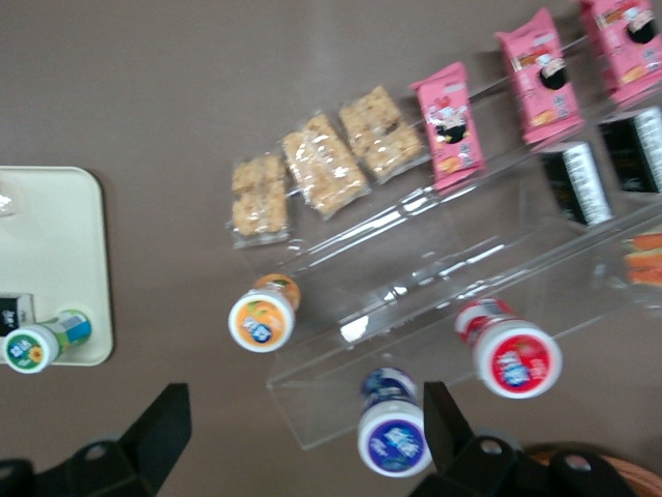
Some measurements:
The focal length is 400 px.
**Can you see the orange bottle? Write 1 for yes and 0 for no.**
1

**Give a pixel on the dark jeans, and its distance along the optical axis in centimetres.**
Not visible

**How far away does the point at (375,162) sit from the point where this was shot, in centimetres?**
44.3 centimeters

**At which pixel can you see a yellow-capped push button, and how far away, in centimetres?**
No yellow-capped push button in this image

